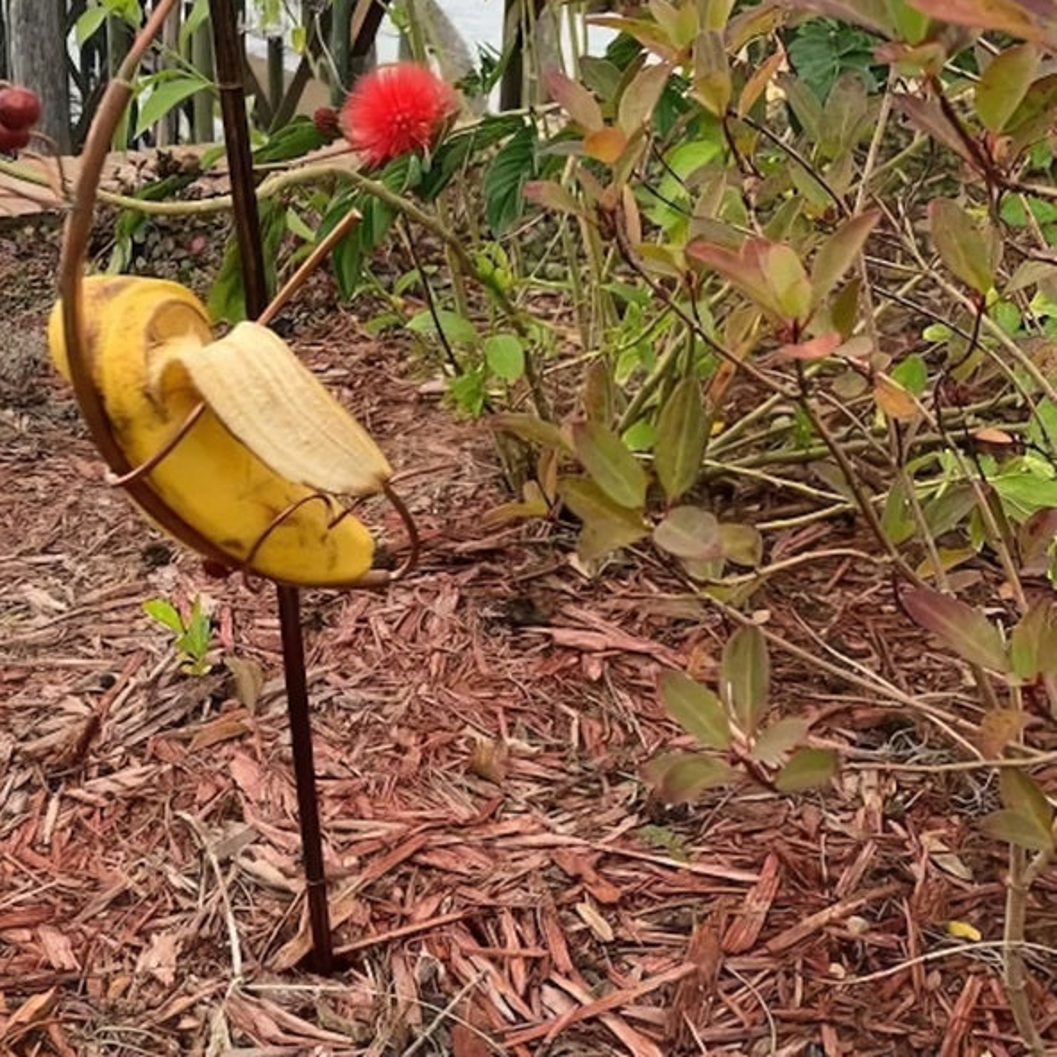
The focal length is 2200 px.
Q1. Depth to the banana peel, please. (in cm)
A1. Around 86.2 centimeters.

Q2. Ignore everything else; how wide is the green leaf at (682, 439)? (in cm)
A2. 2.4 centimeters wide.

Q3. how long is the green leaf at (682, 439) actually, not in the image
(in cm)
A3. I make the green leaf at (682, 439) about 5.7 centimeters.

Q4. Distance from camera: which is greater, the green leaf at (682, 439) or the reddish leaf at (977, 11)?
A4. Probably the green leaf.

